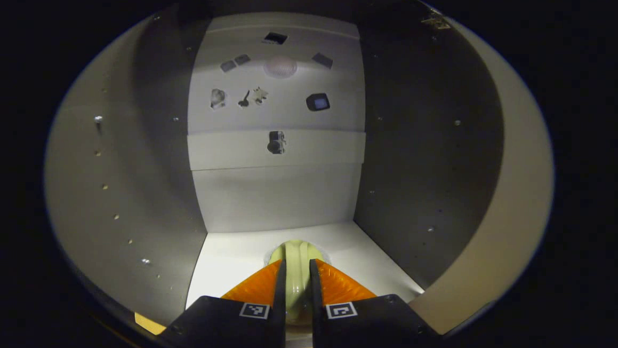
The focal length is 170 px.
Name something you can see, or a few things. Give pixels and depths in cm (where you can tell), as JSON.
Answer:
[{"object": "small square black-and-white marker", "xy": [254, 310]}, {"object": "white cabinet floor", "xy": [230, 258], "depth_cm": 24.8}]

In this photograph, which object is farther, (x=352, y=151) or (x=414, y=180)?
(x=352, y=151)

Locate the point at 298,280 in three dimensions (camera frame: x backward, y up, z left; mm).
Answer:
(-102, -88, 6)

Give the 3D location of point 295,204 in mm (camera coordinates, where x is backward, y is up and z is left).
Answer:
(-351, -73, 28)

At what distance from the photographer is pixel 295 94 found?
11.39 inches

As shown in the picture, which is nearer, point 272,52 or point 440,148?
point 440,148

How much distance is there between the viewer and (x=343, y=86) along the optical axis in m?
0.306

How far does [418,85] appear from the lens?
0.590 feet

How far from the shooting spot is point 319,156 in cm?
33.4

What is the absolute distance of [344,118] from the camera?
32.6 cm

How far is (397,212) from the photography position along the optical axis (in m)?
0.257

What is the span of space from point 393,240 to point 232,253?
0.298 metres

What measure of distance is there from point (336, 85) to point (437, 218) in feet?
1.048

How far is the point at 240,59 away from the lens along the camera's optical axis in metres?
0.237

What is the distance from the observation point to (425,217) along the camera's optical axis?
0.194 metres

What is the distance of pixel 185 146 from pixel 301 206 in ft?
0.888

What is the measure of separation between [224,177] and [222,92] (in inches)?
7.31

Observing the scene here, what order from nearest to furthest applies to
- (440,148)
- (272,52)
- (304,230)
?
(440,148) < (272,52) < (304,230)
